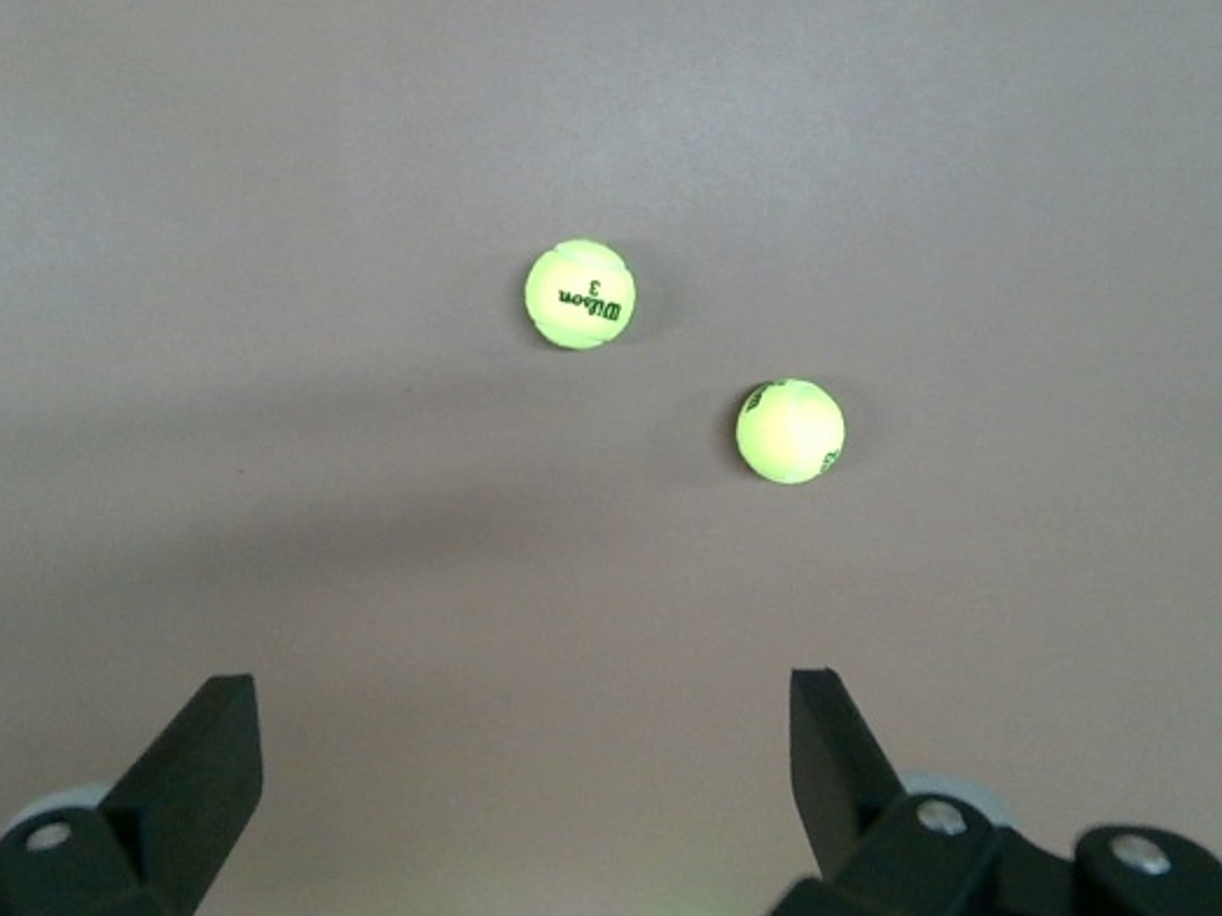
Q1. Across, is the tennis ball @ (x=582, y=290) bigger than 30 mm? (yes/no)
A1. Yes.

